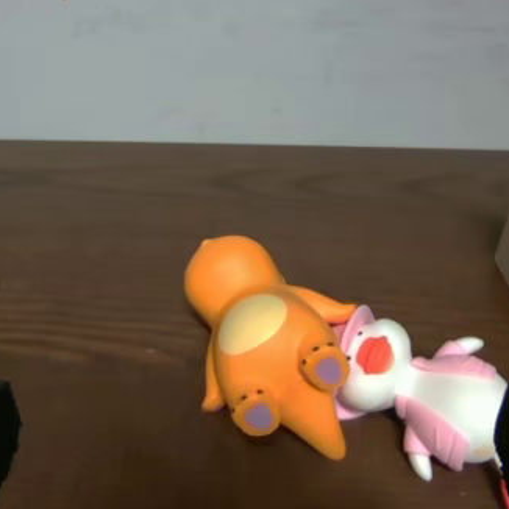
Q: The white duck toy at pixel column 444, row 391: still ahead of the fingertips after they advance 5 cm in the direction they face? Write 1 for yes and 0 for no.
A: 1
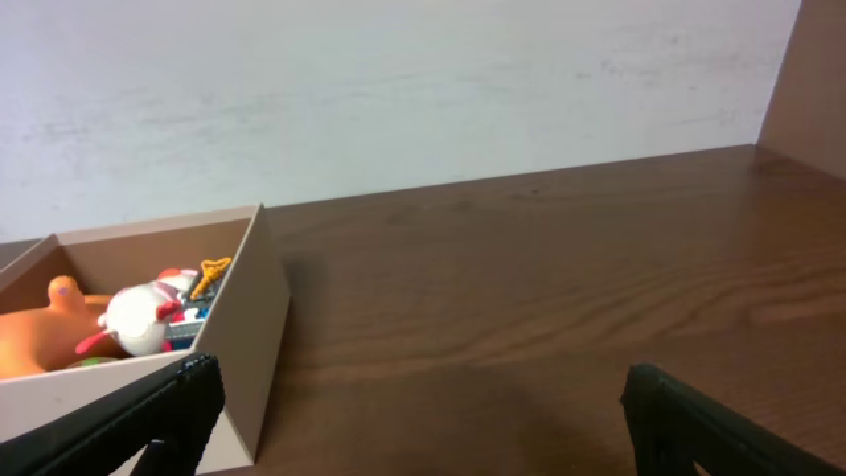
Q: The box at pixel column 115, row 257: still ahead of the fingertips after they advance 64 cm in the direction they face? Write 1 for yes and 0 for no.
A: 0
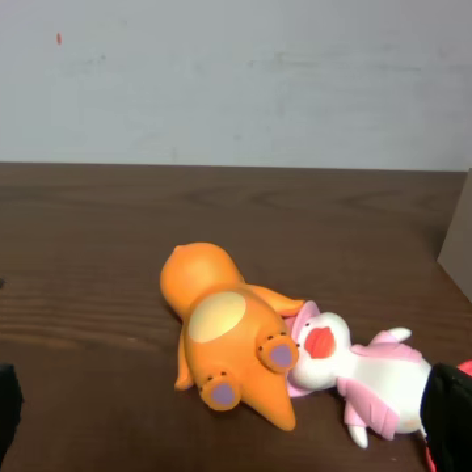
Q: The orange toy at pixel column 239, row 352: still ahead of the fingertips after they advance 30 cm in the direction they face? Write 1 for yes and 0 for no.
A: 0
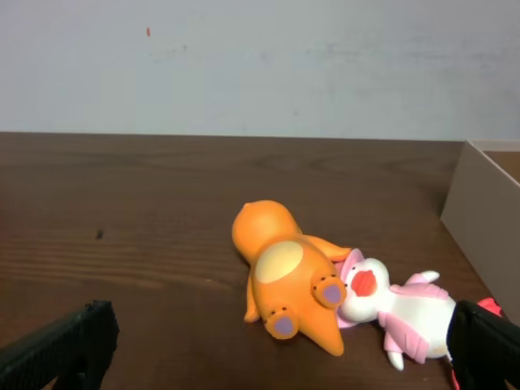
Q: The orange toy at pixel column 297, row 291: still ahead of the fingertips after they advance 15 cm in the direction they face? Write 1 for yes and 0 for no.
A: 0
